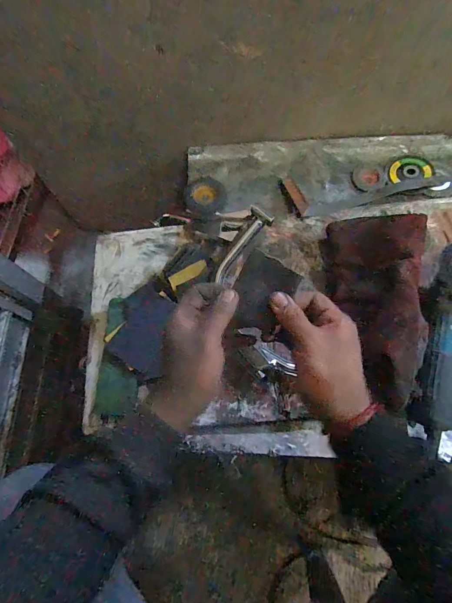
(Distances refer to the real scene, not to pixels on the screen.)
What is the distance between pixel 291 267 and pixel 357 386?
320 millimetres

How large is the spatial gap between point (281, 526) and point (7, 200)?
38.33 inches

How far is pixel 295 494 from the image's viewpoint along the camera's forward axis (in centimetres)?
44.3

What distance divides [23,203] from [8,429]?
61.6 cm

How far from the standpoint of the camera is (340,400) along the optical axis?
276mm

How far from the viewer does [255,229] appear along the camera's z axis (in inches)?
21.01

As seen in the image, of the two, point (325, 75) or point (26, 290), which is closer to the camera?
point (325, 75)

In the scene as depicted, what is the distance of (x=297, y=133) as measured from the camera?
679 millimetres

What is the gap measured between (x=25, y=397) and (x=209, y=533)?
1.669 feet

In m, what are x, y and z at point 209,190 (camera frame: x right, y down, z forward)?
(-0.034, -0.224, 0.666)

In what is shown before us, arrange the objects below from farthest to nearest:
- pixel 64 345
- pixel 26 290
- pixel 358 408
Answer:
pixel 64 345 → pixel 26 290 → pixel 358 408

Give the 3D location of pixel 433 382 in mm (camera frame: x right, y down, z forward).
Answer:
(277, 108, 439)

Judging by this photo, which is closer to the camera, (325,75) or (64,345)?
(325,75)

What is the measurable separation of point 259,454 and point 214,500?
0.087 meters

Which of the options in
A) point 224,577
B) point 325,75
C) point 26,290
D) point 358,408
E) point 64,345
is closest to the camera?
point 358,408

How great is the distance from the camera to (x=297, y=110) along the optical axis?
64.9 centimetres

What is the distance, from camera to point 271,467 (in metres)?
0.467

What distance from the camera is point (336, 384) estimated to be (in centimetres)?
27.8

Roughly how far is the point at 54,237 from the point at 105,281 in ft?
2.034

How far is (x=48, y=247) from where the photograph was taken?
3.486 feet

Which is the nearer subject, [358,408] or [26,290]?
[358,408]

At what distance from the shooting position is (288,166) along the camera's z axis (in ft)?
2.202

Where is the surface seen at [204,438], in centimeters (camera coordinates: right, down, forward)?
(-3.2, 20.2, 48.5)
